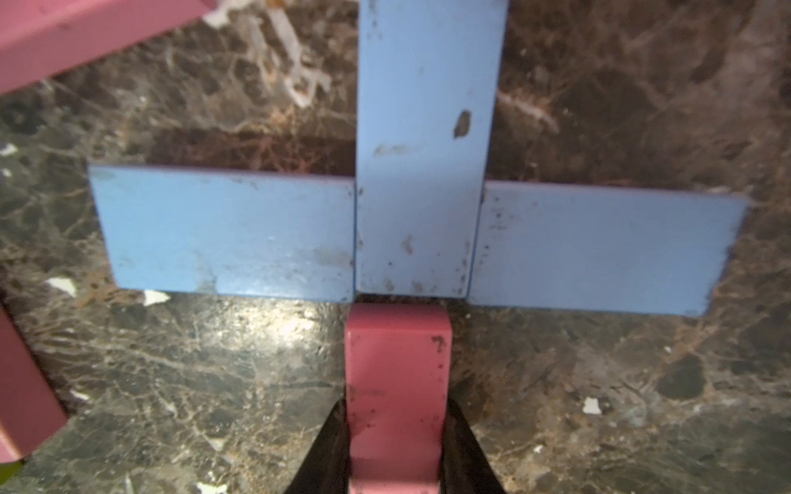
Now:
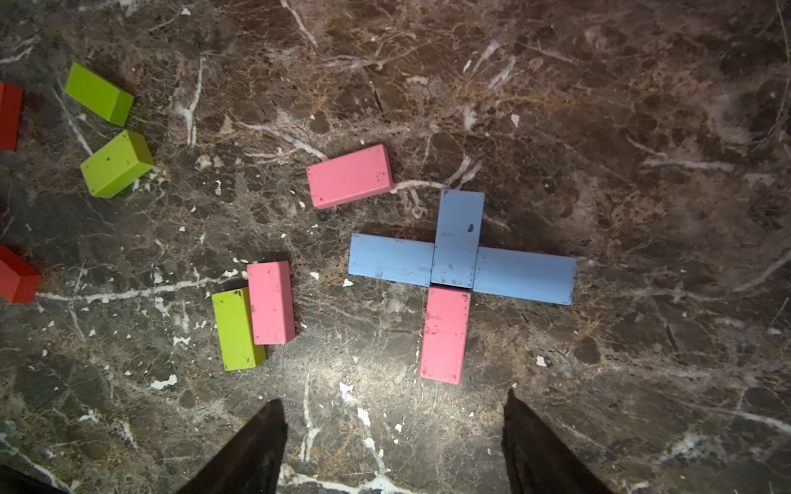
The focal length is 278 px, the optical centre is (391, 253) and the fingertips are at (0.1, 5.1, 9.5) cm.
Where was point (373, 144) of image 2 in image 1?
out of view
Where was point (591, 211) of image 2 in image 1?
[771, 59]
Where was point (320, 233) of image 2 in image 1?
[33, 170]
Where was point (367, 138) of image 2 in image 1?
out of view
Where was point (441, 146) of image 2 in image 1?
out of view
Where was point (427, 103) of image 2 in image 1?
out of view
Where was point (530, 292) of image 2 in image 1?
[605, 296]
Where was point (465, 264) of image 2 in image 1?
[448, 235]
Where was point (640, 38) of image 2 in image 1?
out of view
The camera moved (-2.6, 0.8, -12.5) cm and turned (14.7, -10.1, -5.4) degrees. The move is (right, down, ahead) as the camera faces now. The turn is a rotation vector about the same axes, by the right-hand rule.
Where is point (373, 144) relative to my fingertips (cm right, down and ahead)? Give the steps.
Match in image 1: out of view, so can't triangulate
Depth by eye ≈ 21.1 cm
Right of the camera ≈ -1.4 cm
Down from the camera ≈ -7.7 cm
From the fingertips = (right, down, depth) − fingertips = (-1.4, -7.7, 21.1) − (0.1, 5.1, 9.5) = (-1.5, -12.8, 11.6) cm
Between the fingers? no
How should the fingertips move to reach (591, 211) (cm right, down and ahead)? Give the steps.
Match in image 1: (771, 59)
Lens distortion: small
Corrected for the turn = (771, 59) rotated by (-14.7, 10.1, 5.4) degrees = (897, 152)
Disparity in x = 897 − 591 = 306 px
Pixels from centre = 897 − 391 = 506 px
Depth = (focal length × move right − pixels from centre × move ahead) ÷ disparity = (278 × (-2.6) − 506 × (-12.5)) ÷ 306 = (-722.8 − (-6325)) ÷ 306 = 5602.2 ÷ 306 = 18.3 cm
Right of the camera ≈ 13.2 cm
Down from the camera ≈ -2.6 cm
From the fingertips = (right, down, depth) − fingertips = (13.2, -2.6, 18.3) − (0.1, 5.1, 9.5) = (13.1, -7.7, 8.8) cm
Between the fingers? no
